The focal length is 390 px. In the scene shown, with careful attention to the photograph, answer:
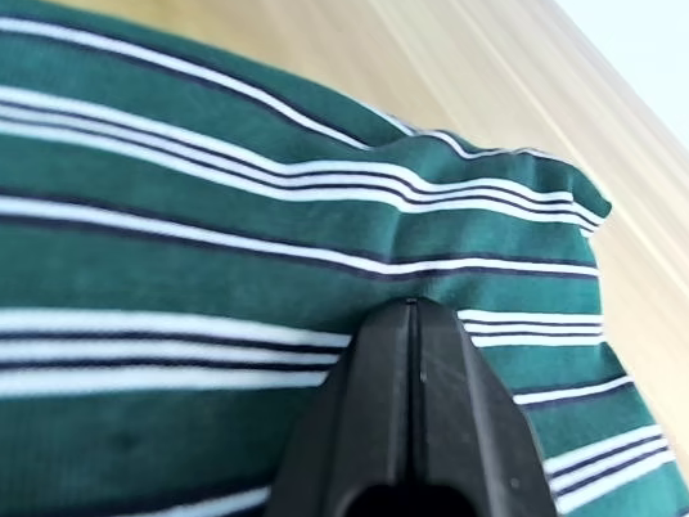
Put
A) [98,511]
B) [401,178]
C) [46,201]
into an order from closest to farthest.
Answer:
[98,511] < [46,201] < [401,178]

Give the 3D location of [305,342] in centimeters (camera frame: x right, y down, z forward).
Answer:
(-0.8, 1.8, 8.5)

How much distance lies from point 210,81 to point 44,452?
0.288 feet

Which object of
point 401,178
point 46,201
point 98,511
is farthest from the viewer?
point 401,178

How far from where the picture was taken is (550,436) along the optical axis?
0.098 m

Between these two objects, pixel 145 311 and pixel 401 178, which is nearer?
pixel 145 311

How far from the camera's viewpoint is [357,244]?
0.099m

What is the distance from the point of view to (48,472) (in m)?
0.065

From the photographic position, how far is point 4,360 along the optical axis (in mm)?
70

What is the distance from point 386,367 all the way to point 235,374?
3.2 centimetres

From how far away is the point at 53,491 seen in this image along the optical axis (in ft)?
0.209

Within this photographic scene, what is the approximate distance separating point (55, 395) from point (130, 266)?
2.7 cm

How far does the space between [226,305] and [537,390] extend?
86mm

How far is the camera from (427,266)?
4.14 inches

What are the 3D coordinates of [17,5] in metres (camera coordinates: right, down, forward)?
(-0.076, -0.058, 0.098)

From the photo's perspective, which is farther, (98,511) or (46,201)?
(46,201)

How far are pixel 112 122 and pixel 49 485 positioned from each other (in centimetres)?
7.5

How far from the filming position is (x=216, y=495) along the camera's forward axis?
7.1 centimetres

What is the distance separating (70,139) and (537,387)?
0.131 m

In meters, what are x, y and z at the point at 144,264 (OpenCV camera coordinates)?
(-0.041, 0.001, 0.085)

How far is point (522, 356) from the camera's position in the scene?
0.108 m

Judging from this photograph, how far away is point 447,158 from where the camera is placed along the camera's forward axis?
12.9 cm

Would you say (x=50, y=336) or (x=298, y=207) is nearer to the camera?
(x=50, y=336)
